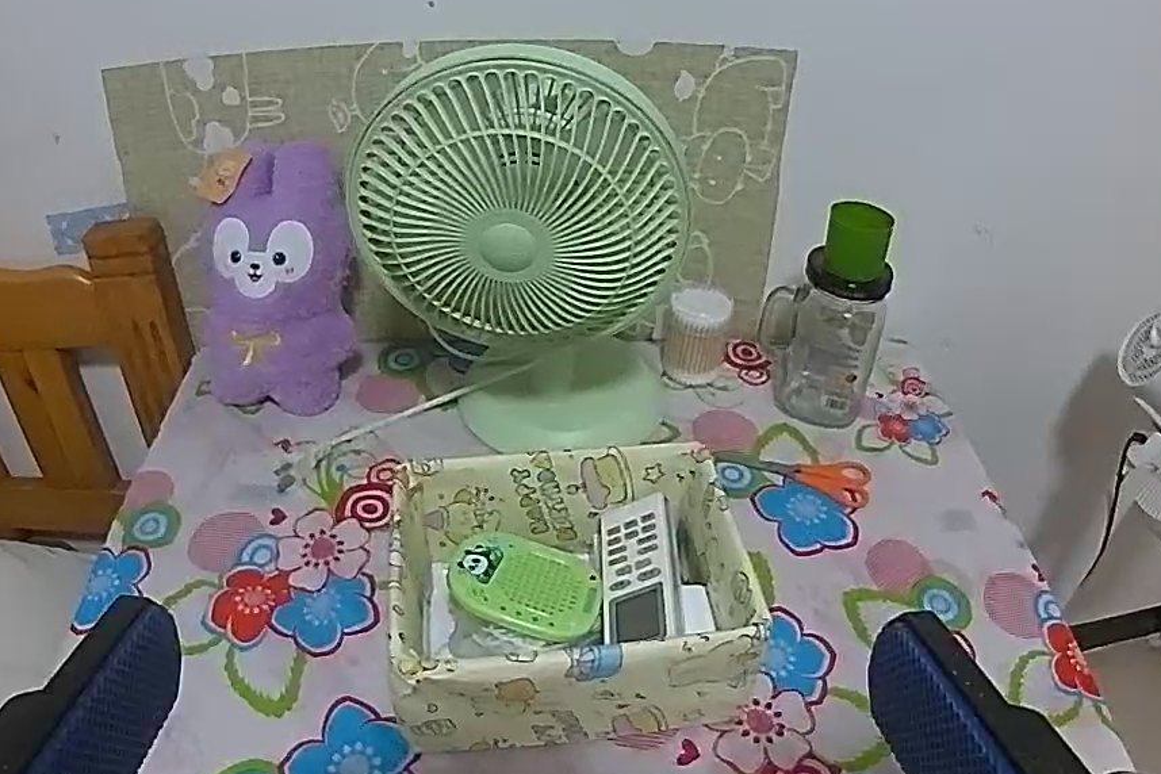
Input: Tell me how far into the scene the green fan sits, measured from the camera.
[a] 0.485 meters
[b] 0.762 meters
[c] 0.309 meters
Output: a
Input: Which has more distance from the camera: the box or the purple plush toy?
[a] the box
[b] the purple plush toy
Output: b
Input: What is the longest measurement of the purple plush toy?
[a] 0.226 meters
[b] 0.106 meters
Output: a
